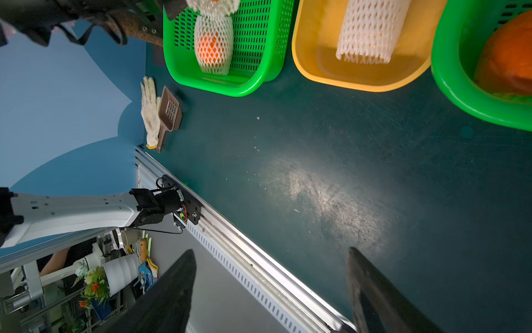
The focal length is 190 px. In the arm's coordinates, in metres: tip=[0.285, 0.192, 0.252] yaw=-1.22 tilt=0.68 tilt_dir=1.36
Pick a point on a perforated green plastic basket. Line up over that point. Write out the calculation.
Perforated green plastic basket: pixel (268, 39)
Where the gripper would land: (355, 175)
Error right in the picture ≈ -0.096 m
Error up in the picture ≈ 0.172 m
Picture right, in the arm's axes = (cos(yaw), sin(yaw)) = (cos(-1.22), sin(-1.22)) = (0.344, -0.939)
Picture up, in the arm's axes = (-sin(yaw), cos(yaw)) = (0.939, 0.344)
Move = error right × picture right + error up × picture up = -0.096 × (0.344, -0.939) + 0.172 × (0.939, 0.344) = (0.128, 0.149) m
Goal = tip + move = (0.285, 0.192) + (0.128, 0.149) = (0.413, 0.341) m
Length of the move = √(0.128² + 0.149²) = 0.196 m
Already lined up (within 0.02 m)? 0.196 ≥ 0.02, so no
